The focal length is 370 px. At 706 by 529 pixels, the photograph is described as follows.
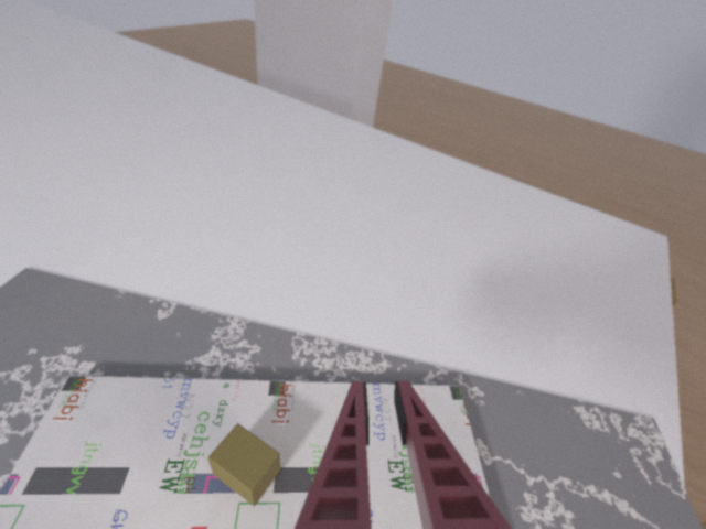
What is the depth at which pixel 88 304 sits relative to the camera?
0.255 m

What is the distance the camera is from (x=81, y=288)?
265mm

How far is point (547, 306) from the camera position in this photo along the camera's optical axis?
0.313m

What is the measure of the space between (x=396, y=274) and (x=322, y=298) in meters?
0.070

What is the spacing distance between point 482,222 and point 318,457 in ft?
0.978

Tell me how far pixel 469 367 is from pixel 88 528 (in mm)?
221

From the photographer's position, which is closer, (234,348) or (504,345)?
(234,348)

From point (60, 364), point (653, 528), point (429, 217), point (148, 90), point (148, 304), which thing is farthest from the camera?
point (148, 90)

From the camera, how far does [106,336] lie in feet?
0.783

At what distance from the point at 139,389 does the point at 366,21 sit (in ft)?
4.409

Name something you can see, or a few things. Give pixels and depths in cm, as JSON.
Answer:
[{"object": "block", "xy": [245, 463], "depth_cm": 16.4}]

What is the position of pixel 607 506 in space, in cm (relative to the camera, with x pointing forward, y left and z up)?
(20.0, -13.7, -13.1)

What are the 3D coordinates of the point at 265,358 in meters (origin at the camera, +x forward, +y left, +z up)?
(0.241, 0.057, -0.061)

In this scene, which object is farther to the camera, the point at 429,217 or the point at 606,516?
the point at 429,217

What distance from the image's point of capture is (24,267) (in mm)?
275

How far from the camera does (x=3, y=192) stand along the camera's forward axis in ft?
1.104

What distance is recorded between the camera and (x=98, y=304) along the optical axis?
25.6 cm

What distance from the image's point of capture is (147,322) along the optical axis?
250mm
